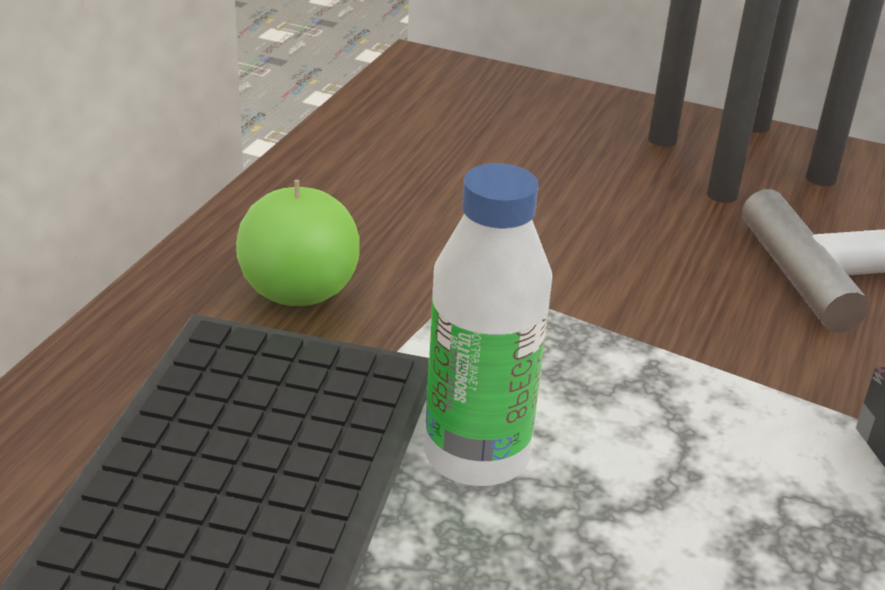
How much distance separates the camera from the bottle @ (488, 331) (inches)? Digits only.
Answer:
19.8
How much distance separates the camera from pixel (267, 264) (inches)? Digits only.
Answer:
24.7
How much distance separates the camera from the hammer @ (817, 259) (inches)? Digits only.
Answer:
26.7
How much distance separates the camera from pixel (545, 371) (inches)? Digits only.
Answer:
24.6
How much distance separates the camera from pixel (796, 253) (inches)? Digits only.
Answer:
27.1
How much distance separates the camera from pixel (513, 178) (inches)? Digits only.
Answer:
19.5
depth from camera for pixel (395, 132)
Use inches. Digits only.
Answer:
32.8
